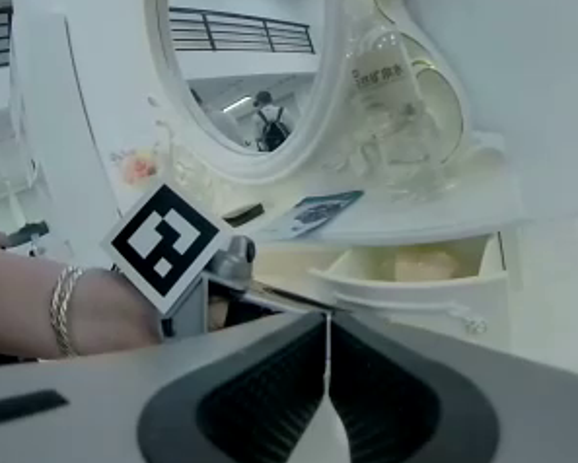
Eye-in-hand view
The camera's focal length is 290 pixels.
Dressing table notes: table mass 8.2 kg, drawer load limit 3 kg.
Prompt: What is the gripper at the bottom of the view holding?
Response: Nothing that can be seen.

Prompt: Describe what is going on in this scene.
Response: A gripper faces a pale dressing table with an oval mirror and drawers below the tabletop. An arm wearing a bracelet reaches in from the left, next to a black and white square marker. The mirror reflects a person with a backpack and a railing above.

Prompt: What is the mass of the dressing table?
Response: 8.2 kg

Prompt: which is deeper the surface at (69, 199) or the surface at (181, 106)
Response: The surface at (69, 199)

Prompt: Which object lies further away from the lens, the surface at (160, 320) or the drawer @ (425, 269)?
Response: The drawer @ (425, 269)

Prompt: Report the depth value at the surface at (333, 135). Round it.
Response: About 39 cm

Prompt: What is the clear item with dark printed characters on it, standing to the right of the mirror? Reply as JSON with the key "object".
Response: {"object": "plastic bottle"}

